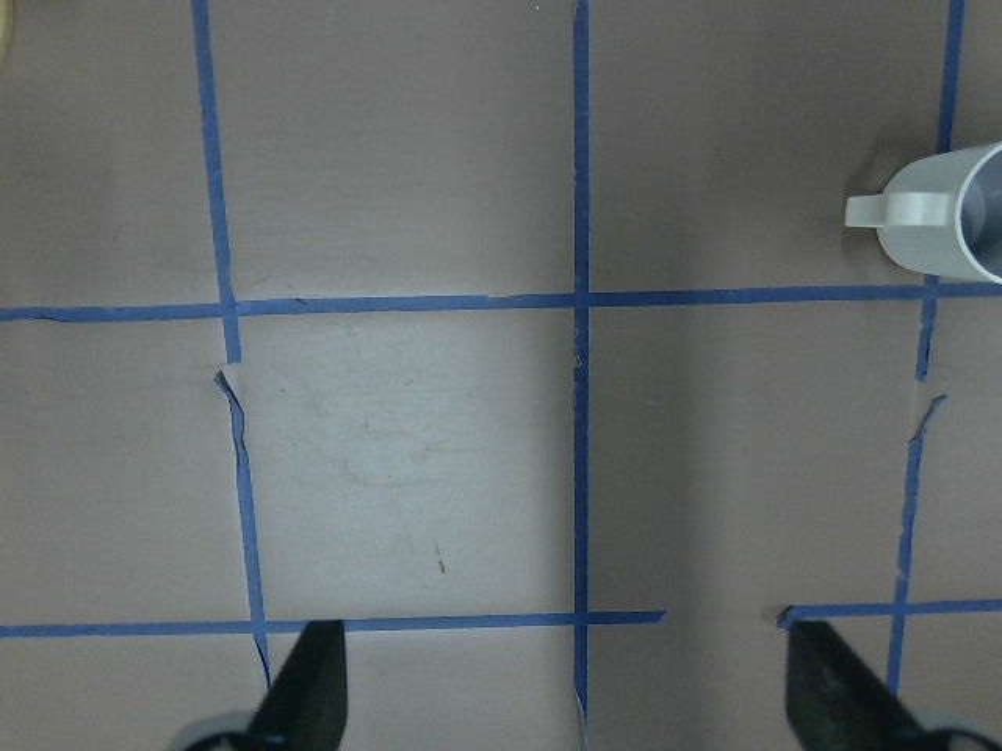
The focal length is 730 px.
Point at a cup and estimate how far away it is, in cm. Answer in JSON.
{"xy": [949, 212], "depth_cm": 39.9}
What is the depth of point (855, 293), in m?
0.50
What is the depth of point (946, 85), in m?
0.47
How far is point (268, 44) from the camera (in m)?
0.46
